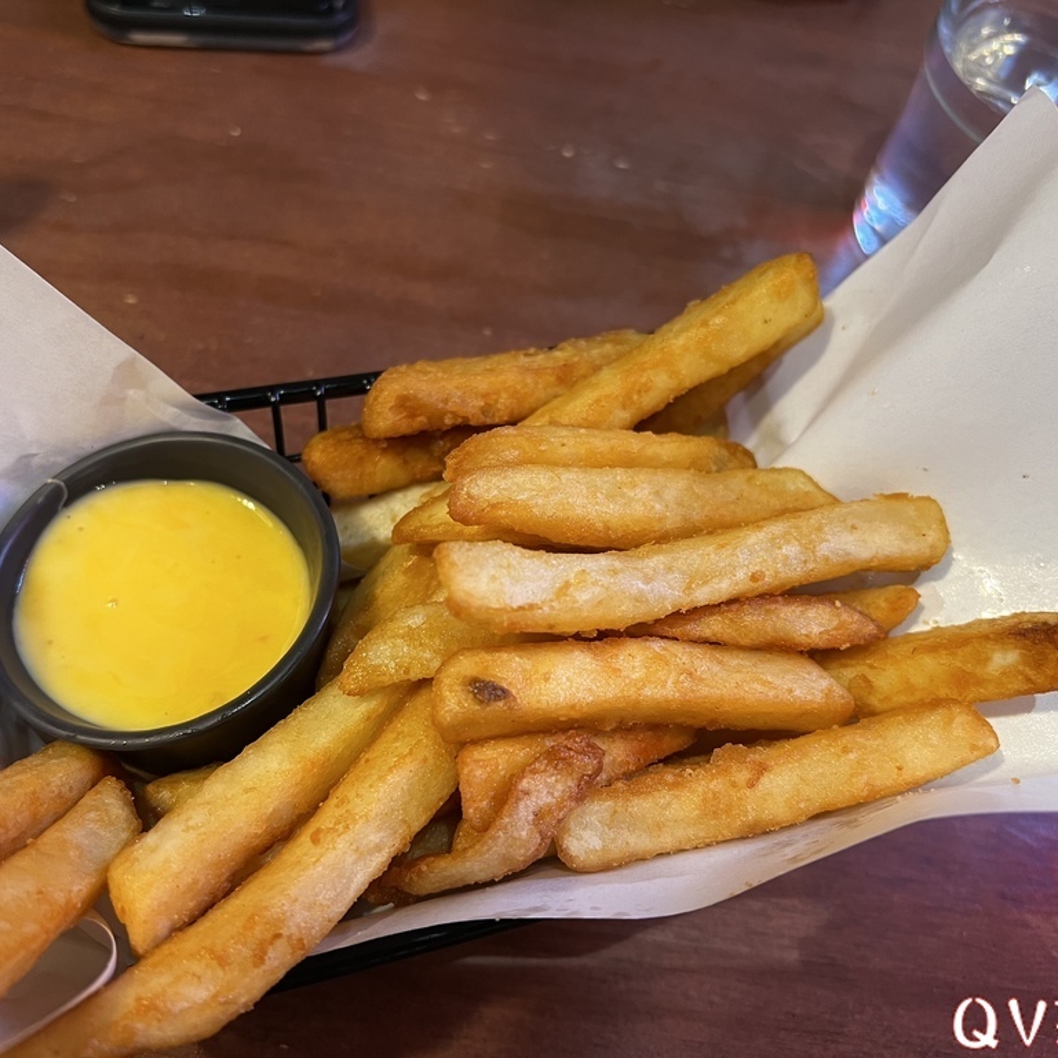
Roughly how long would you say the french fry located at (685,568) is? Report lengths in inches.
Answer:
3.0 inches.
In the real world, how wide is the yellow cheese sauce located at (160,602)? Report lengths in inches.
Answer:
2.1 inches.
Of the french fry located at (685,568) and the dipping sauce in cup located at (160,599), which sits deeper in the scene?
Answer:
The dipping sauce in cup.
Report the depth value at the yellow cheese sauce located at (160,602). Report lengths in inches.
Answer:
9.8 inches.
